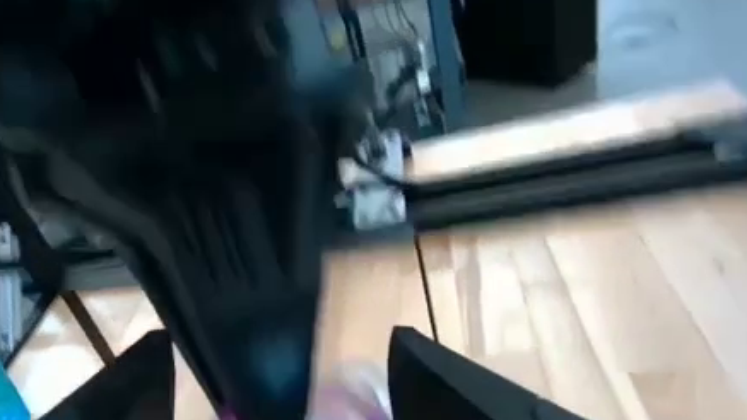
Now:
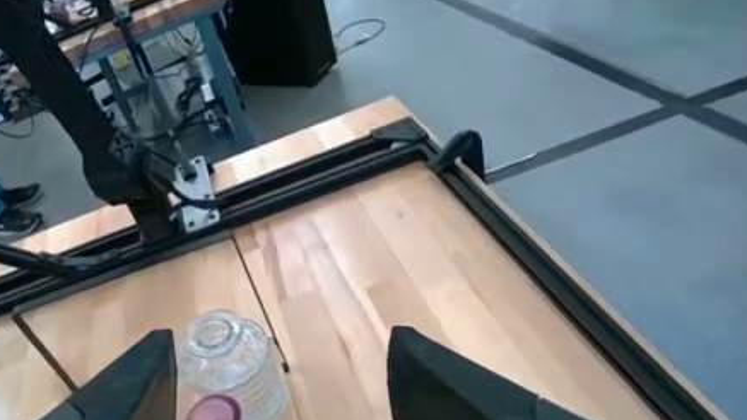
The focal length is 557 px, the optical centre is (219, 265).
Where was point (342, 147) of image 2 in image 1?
[620, 144]
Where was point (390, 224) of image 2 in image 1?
[694, 275]
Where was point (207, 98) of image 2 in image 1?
[422, 88]
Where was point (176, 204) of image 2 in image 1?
[350, 183]
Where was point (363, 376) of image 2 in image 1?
out of view
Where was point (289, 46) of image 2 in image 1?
[537, 39]
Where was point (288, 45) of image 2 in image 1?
[535, 37]
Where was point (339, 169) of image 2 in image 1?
[608, 176]
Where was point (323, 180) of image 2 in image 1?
[578, 187]
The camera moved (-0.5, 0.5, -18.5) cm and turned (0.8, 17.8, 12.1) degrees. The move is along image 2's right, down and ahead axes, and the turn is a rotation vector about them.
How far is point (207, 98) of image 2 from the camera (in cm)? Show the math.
Same point in image 1: (422, 88)
Lens distortion: small
With the camera's turn undone = (422, 88) rotated by (-0.8, -17.8, -12.1) degrees = (204, 86)
Parallax in y = 86 - 98 = -12 px
Pixels from centre = 86 - 265 = -179 px
Depth = (focal length * move down - pixels from centre * move ahead) / parallax = (557 * 0.5 - (-179) * (-18.5)) / (-12) = (278.5 - 3311.5) / (-12) = -3033 / (-12) = 252.8 cm
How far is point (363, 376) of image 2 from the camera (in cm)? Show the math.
Same point in image 1: out of view, so can't triangulate
Estimated depth ~ 51.8 cm
